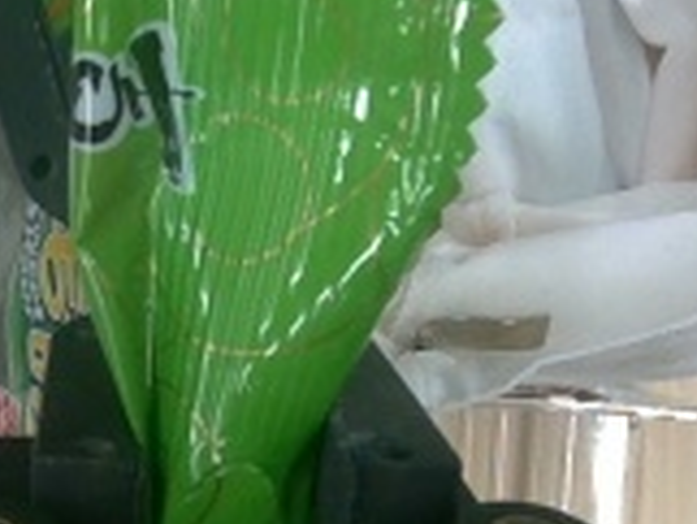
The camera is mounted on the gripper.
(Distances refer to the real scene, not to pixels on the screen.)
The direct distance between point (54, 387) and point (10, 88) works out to 0.031 m.
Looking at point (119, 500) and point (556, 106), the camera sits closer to point (119, 500).
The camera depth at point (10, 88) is 0.091 m.
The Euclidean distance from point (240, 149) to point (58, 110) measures 0.021 m.
